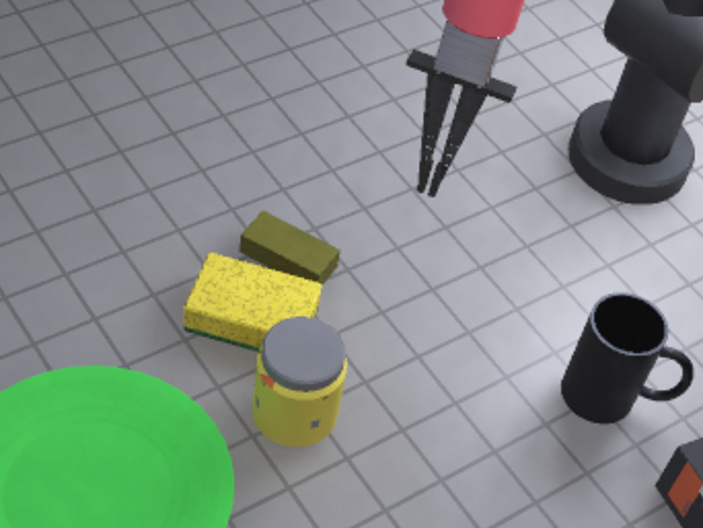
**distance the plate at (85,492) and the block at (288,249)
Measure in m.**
0.30 metres

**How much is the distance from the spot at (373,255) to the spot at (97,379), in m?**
0.30 metres

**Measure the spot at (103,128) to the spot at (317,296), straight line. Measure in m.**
0.31 metres

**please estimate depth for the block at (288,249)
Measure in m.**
1.22 metres

